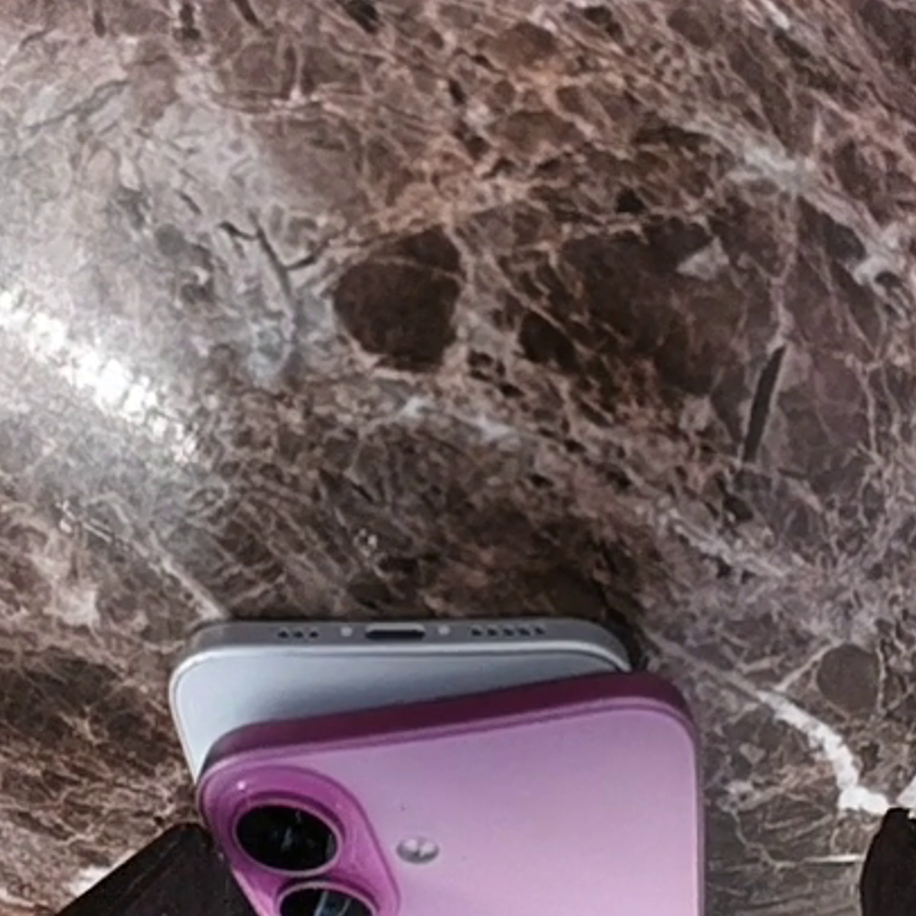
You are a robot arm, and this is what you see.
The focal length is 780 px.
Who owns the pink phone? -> The photo can't show who owns it.
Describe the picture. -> A pink phone with its camera lenses facing up lies over a silver phone on a brown marble-patterned surface, with dark gripper tips at the bottom corners.
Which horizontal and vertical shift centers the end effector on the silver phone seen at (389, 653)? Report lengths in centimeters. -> Left 2.2 cm and up 2.2 cm
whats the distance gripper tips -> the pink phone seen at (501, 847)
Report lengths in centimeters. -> 1.0 cm
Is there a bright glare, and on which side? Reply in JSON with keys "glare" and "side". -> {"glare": true, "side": "left"}
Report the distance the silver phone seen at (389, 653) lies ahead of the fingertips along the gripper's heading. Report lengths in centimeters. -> 2.1 cm
